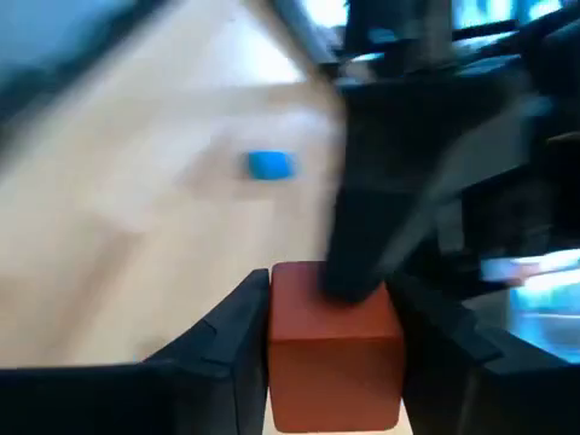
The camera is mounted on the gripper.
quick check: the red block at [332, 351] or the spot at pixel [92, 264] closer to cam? The red block at [332, 351]
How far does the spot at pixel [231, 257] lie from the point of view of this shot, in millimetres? Roughly 362 millimetres
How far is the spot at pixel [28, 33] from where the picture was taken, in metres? Roughly 0.274 metres
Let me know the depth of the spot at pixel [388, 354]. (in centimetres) Roughly 8.4 centimetres
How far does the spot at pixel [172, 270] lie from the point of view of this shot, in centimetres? Roughly 30.8 centimetres
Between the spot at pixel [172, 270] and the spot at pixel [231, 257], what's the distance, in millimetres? Roughly 66 millimetres
